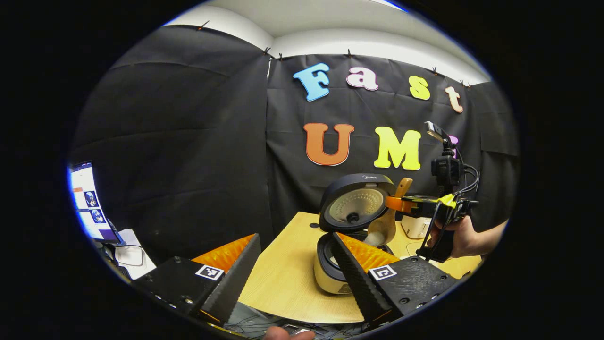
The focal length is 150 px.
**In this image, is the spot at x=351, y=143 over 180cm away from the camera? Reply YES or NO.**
NO

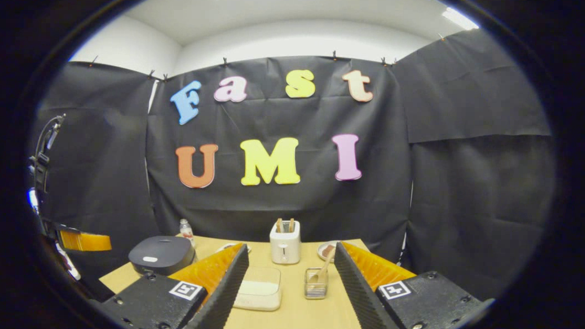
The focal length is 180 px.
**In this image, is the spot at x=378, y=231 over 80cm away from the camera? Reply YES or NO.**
YES

